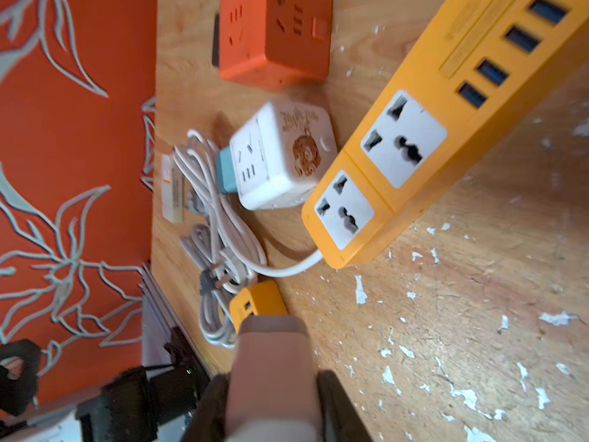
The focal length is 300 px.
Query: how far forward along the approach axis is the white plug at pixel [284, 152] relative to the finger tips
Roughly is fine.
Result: About 0.12 metres.
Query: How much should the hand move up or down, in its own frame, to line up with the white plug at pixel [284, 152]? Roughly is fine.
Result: Up 0.04 metres.
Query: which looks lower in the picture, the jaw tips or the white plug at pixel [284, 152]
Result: The jaw tips.
